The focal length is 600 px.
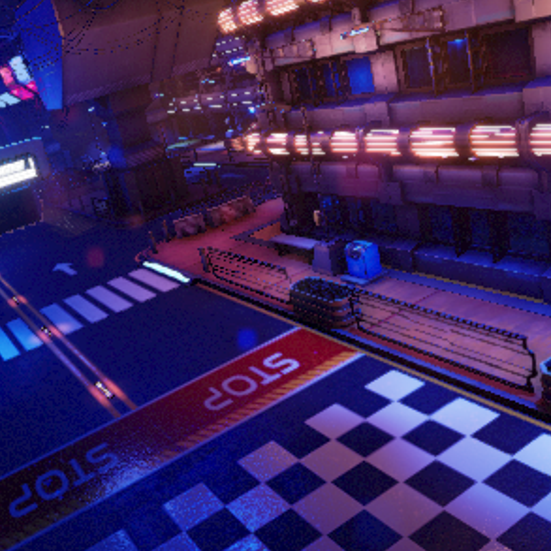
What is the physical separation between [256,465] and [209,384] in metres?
3.71

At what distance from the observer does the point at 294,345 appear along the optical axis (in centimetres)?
1740

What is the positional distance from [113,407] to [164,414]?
1.70m

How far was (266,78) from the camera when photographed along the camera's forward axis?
2177 centimetres

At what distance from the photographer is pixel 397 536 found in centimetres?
1070

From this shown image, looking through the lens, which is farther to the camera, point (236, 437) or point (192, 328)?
point (192, 328)

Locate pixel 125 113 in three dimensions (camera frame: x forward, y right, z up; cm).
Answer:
(3500, -920, 986)

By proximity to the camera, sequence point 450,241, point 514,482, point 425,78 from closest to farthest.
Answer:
1. point 514,482
2. point 425,78
3. point 450,241

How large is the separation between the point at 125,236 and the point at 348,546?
81.5 feet

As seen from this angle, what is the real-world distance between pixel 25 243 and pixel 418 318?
2735cm

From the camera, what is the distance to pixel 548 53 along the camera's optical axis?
14635 millimetres

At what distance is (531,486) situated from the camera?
1136cm

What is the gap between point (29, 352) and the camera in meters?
20.2

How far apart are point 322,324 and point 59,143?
160 feet

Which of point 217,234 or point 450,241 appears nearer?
point 450,241

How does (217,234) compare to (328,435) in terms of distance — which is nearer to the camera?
(328,435)

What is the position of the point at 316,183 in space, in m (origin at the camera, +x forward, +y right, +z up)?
(20.47, 1.25, 3.13)

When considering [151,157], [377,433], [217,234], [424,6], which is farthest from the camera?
[151,157]

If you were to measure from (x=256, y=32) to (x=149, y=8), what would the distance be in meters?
13.0

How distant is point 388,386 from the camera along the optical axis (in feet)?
48.5

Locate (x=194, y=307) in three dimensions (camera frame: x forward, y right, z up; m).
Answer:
(21.23, -2.96, -1.09)

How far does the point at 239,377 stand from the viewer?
1627 cm

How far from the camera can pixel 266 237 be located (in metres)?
26.4
